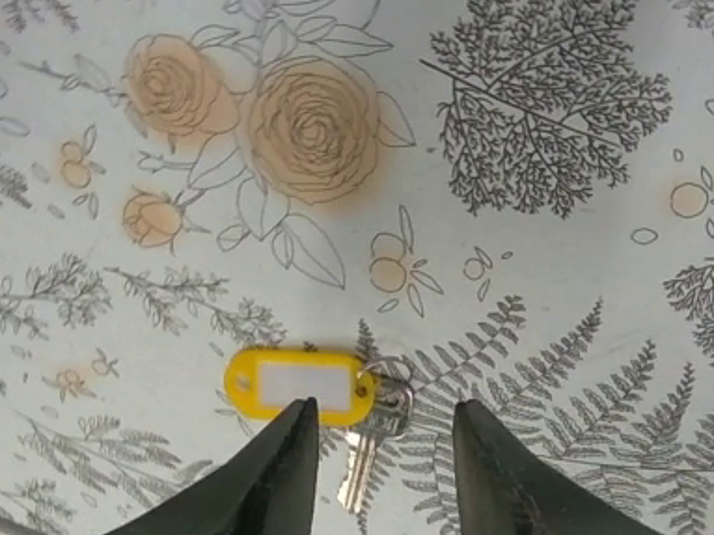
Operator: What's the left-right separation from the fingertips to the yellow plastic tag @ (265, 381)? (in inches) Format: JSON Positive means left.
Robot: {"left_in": 1.5}
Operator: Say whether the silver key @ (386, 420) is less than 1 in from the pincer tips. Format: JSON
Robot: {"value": false}
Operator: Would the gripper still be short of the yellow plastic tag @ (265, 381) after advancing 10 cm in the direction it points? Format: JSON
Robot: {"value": false}
